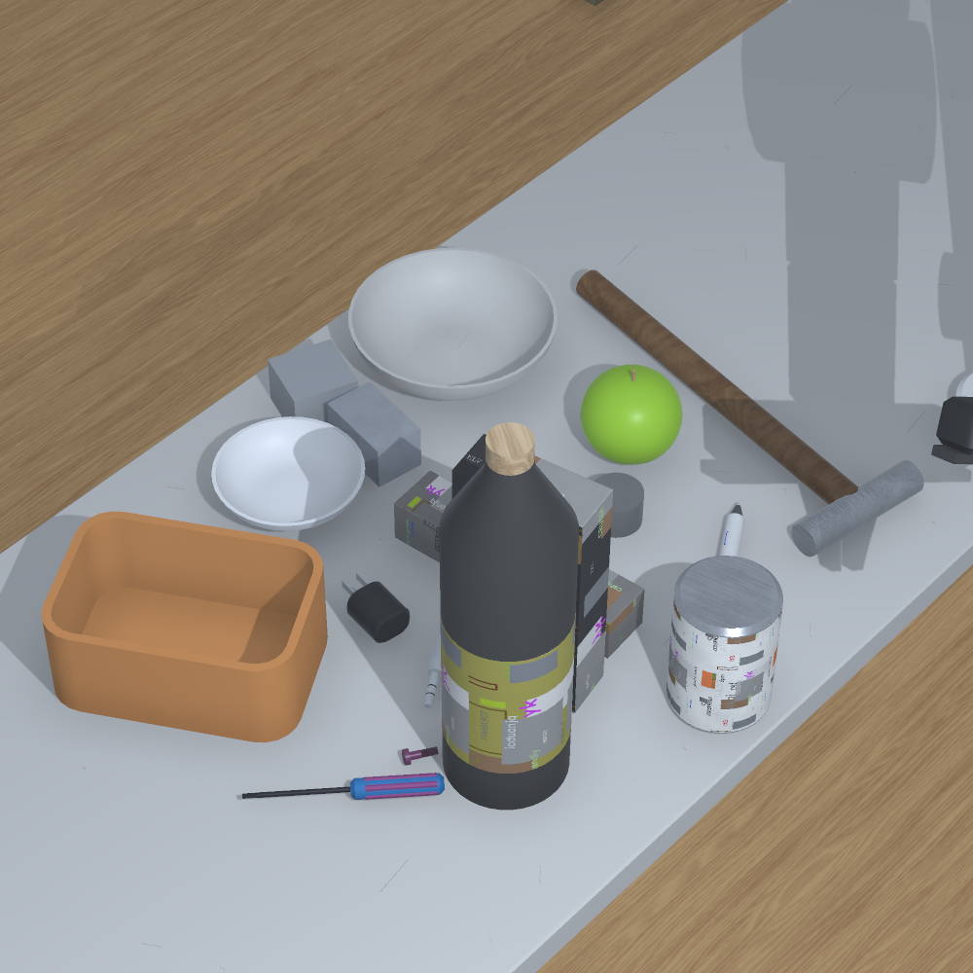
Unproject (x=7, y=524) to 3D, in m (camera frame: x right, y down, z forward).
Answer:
(-0.574, 0.046, 3.185)

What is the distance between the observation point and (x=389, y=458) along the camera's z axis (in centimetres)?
200.5

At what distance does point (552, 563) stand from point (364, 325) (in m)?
0.515

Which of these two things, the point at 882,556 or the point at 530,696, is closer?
the point at 530,696

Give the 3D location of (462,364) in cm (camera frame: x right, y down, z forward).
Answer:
(-1.9, -9.7, 210.7)

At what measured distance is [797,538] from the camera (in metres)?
1.968

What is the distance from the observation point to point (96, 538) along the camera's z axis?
1.897 m

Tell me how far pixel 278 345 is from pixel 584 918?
68.43 inches

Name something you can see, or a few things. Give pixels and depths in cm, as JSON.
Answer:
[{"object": "block", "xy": [378, 432], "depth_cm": 200.5}, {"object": "hammer", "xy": [760, 426], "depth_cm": 203.2}]

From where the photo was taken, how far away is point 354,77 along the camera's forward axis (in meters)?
3.800

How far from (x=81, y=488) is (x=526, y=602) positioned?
1656 mm

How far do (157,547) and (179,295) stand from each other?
160.6cm

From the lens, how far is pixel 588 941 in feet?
9.092

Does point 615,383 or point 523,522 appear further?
point 615,383

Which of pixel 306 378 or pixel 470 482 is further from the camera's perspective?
pixel 306 378

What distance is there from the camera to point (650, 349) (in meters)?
2.104

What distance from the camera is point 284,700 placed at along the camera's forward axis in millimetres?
1822

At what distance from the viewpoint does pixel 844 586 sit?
1949 millimetres
